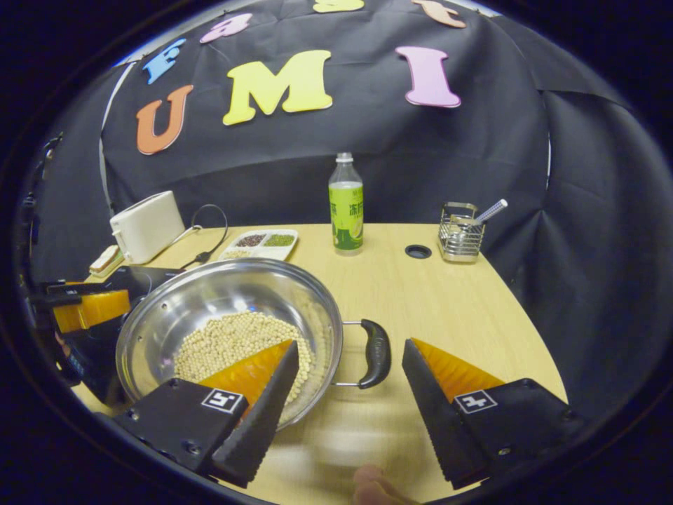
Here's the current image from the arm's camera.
Using depth, how far is the spot at (522, 142) from the pot at (228, 295)? Measure in inches.

36.0

Using depth, how far is the spot at (284, 267) from the spot at (519, 360)? Measure in inches.

13.7

Using depth, how far is the spot at (413, 364) from the spot at (284, 393)? Measure in inches.

3.1

